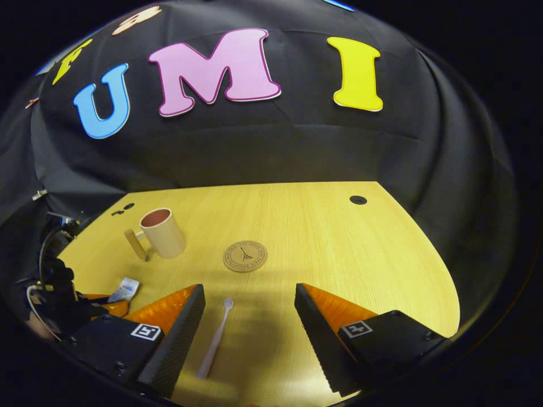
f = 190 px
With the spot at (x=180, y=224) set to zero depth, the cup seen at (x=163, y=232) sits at -14 cm.
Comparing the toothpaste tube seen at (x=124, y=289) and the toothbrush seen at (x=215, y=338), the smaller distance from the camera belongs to the toothbrush.
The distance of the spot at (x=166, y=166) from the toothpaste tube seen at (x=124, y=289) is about 51 cm.
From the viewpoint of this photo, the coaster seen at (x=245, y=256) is 34 cm away.
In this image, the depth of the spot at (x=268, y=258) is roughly 34 cm.
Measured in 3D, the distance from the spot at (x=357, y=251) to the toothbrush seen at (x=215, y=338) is 31 cm.
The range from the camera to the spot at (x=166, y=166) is 58 cm.
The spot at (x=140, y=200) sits 59 cm from the camera.
